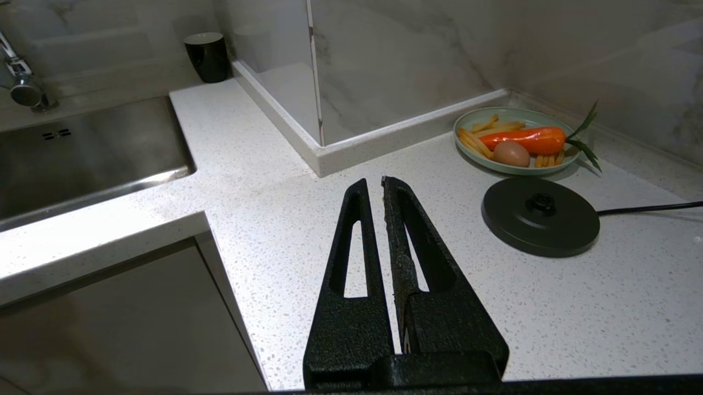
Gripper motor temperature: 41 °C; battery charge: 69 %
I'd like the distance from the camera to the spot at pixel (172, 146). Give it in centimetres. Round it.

About 91 cm.

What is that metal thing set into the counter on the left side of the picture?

It is a stainless steel sink.

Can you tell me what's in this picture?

A black gripper reaches over a pale speckled kitchen counter with a metal sink, a dark cup, a plate of food including a carrot and an egg, and a round black base with a cord.

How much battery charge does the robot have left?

69 %

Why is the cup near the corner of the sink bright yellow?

It isn't yellow; it's black.

